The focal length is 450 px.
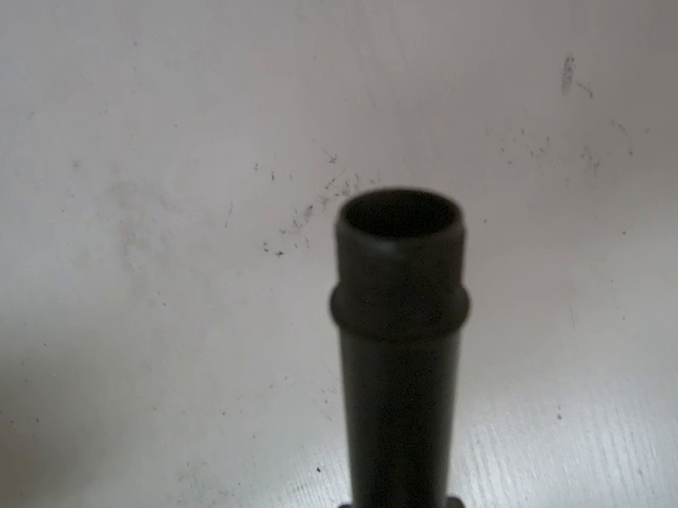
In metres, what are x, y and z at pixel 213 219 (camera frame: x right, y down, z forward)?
(-0.059, -0.015, 0.227)

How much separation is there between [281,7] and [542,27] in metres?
0.11

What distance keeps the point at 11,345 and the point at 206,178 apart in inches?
5.79

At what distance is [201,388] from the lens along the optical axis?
0.23m

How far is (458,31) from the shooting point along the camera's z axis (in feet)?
0.62

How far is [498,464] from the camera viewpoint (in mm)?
187

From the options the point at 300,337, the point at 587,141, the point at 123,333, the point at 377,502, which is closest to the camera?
the point at 377,502

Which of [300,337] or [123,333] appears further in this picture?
[123,333]

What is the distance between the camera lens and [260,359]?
22.2 centimetres

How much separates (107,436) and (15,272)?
0.10m

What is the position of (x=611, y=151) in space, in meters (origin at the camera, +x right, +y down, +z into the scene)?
(0.110, -0.038, 0.171)

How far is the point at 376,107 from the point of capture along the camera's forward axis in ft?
0.66

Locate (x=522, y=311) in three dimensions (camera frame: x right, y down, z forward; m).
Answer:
(0.079, 0.023, 0.183)

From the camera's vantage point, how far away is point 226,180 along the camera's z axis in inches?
8.84

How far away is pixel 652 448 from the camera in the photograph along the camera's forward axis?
0.553 feet

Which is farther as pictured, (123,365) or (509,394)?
(123,365)

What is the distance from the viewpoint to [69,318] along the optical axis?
256mm

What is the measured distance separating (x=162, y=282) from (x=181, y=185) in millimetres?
46

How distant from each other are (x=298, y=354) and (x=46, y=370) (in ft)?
0.48

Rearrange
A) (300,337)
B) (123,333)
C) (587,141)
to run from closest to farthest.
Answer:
(587,141) < (300,337) < (123,333)

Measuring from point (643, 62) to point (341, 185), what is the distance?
0.13 metres

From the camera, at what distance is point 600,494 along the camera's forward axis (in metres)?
0.17

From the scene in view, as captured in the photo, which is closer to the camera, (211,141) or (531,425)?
(531,425)
